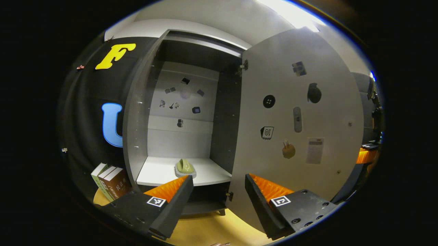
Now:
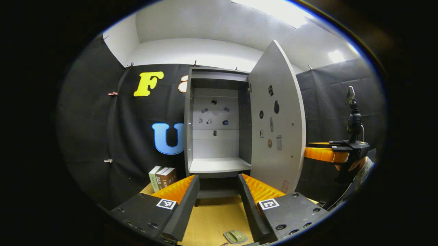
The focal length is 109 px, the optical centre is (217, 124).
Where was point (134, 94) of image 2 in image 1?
[96, 67]
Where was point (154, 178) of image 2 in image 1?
[98, 181]
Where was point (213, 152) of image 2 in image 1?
[175, 149]
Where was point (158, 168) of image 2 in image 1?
[103, 167]
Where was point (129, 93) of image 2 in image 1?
[92, 66]
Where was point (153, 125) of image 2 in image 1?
[103, 106]
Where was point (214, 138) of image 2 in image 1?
[178, 130]
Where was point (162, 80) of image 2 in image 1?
[131, 52]
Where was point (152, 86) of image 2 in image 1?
[116, 58]
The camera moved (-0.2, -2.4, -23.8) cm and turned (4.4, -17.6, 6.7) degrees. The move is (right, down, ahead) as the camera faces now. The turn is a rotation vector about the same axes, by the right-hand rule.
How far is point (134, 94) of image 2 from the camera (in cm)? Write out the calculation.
Match in image 1: (96, 67)
Lens distortion: too large to triangulate
Depth ~ 78.6 cm
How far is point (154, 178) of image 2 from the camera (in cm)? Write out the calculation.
Match in image 1: (98, 181)
Lens distortion: too large to triangulate
Depth ~ 47.9 cm
